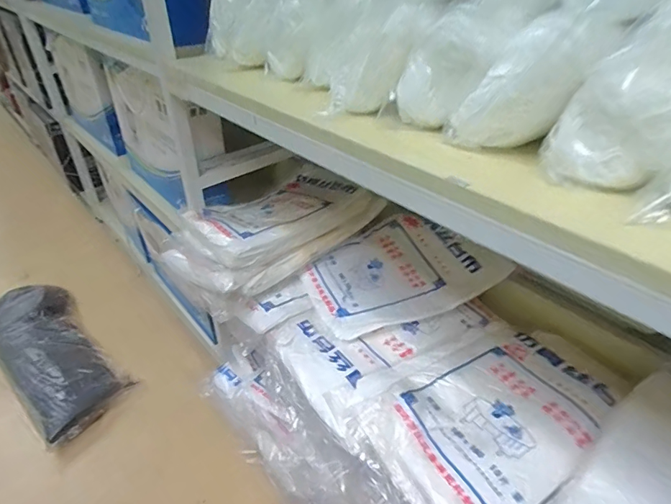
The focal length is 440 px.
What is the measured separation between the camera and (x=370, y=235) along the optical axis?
0.844m

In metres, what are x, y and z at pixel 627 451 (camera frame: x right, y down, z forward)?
(0.322, 0.220, 0.499)

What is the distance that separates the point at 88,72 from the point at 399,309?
1131mm

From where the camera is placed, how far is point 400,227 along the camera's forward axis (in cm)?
83.1

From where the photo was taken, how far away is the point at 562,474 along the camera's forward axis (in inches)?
19.39

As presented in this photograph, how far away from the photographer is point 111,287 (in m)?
1.585

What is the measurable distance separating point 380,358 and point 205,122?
0.569 meters

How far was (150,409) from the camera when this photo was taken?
113.7 centimetres

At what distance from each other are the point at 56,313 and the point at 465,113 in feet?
4.623

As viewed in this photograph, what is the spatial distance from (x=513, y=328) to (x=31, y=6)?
5.084ft

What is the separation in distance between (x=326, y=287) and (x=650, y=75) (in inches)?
21.14

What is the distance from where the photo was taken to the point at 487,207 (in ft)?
1.117

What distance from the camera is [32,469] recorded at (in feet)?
3.430

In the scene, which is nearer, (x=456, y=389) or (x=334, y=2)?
(x=334, y=2)

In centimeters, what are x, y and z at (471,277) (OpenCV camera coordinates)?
(21.8, 4.1, 71.9)

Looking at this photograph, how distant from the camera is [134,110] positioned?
1.019 meters

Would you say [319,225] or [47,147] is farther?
[47,147]

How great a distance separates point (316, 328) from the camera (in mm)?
682

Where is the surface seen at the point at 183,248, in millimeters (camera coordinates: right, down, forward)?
(-277, -7, 801)

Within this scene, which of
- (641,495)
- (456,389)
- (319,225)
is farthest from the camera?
(319,225)

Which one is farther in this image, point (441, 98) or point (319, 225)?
point (319, 225)

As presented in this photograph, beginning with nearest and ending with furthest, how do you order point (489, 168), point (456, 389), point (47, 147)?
point (489, 168) < point (456, 389) < point (47, 147)

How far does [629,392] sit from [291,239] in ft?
1.695
